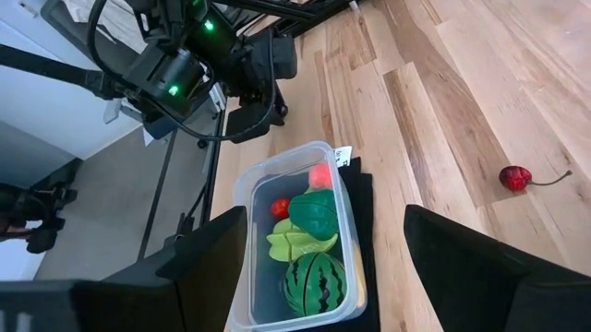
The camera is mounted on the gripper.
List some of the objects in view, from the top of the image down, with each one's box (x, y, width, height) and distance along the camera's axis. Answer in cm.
- clear plastic container: [228, 141, 139, 191], 29.1 cm
- black cloth: [301, 158, 79, 174], 35.2 cm
- red cherry: [499, 166, 74, 26], 26.2 cm
- green toy watermelon: [288, 190, 51, 51], 27.4 cm
- red tomato: [271, 197, 19, 23], 34.7 cm
- green toy watermelon: [283, 253, 64, 63], 25.5 cm

